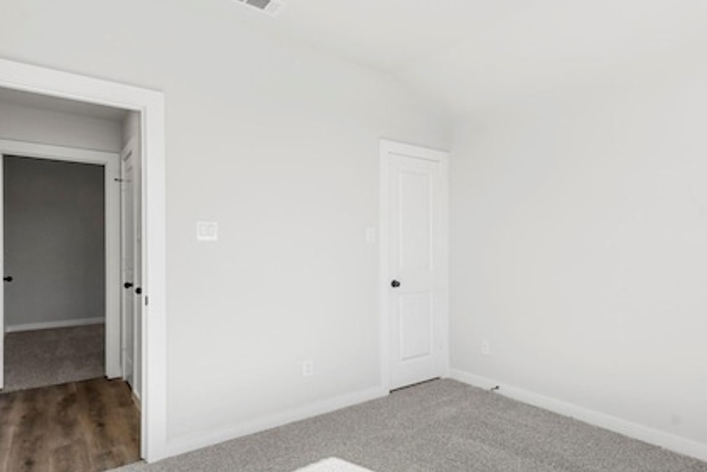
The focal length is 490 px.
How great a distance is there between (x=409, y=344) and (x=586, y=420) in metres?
1.51

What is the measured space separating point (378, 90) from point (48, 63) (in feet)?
7.06

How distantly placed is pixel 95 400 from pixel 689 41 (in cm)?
497

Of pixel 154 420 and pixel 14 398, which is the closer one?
pixel 154 420

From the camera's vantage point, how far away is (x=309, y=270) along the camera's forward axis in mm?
3578

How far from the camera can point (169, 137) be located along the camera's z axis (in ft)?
9.98

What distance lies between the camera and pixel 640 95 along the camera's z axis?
2935mm

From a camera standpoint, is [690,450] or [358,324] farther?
[358,324]

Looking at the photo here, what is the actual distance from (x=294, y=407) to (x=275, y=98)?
2.13 m

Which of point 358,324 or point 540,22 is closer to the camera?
point 540,22

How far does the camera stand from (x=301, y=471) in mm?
2717

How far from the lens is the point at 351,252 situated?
380 centimetres

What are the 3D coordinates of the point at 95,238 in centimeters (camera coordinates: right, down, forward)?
(-384, 5, 802)

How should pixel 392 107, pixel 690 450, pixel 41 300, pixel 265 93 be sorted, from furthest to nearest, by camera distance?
pixel 41 300
pixel 392 107
pixel 265 93
pixel 690 450

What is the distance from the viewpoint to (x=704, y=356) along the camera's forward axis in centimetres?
261

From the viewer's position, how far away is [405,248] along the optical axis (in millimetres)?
4137

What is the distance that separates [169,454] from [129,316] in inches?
76.0

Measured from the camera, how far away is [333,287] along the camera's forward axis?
370 cm

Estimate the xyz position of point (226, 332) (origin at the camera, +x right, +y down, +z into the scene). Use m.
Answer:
(-0.77, 0.61, 3.21)

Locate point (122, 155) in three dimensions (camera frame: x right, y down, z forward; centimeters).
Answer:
(-206, -72, 479)

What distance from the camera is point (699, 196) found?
2633mm

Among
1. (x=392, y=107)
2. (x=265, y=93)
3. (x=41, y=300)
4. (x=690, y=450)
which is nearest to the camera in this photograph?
(x=690, y=450)

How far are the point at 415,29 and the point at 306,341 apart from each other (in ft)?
7.40
